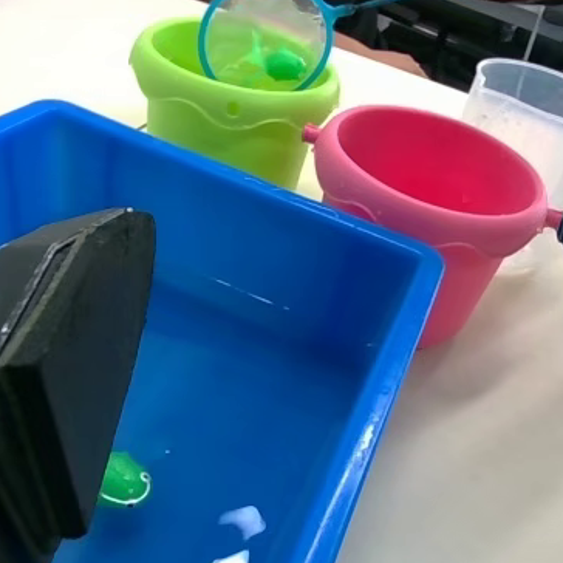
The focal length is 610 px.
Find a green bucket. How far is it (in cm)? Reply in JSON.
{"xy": [249, 129], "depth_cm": 29.1}
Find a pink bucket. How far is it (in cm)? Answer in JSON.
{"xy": [416, 172], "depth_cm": 33.8}
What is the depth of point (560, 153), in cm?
32.0
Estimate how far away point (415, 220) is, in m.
0.251
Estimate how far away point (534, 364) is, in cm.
33.6
